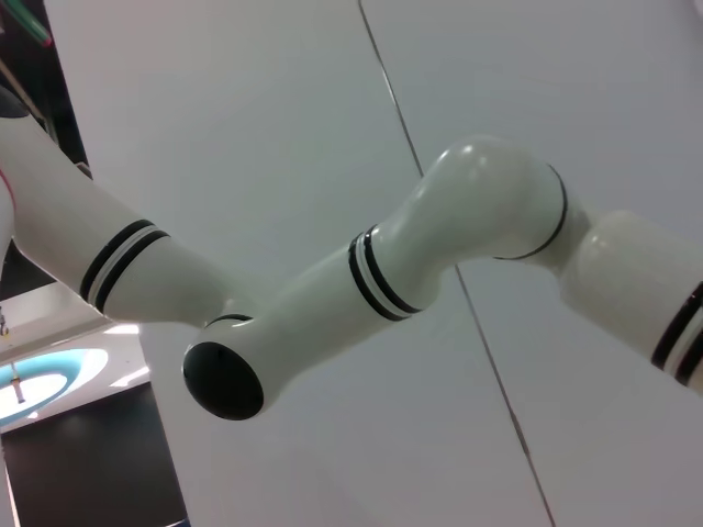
more distant: the spot at (679,219) or the spot at (130,482) - the spot at (130,482)
the spot at (240,226) depth estimate - 826 mm
Distance (the spot at (175,440), the spot at (240,226)) - 267 mm
point-to-point distance the spot at (560,429)–the spot at (551,31) - 494 mm
the spot at (385,460) distance to camera - 784 mm
